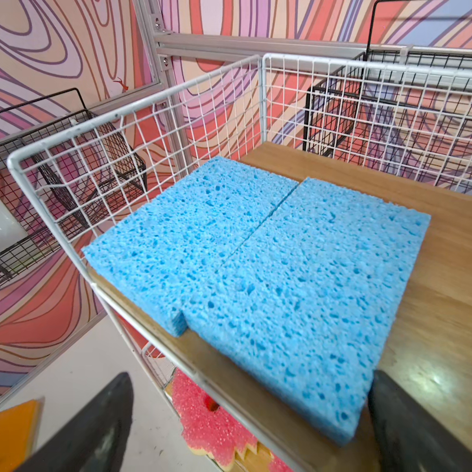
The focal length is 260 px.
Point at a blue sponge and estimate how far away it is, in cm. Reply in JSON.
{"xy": [297, 307], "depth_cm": 11.0}
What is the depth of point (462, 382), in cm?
10.1
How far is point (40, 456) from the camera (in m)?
0.06
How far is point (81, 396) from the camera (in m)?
0.51
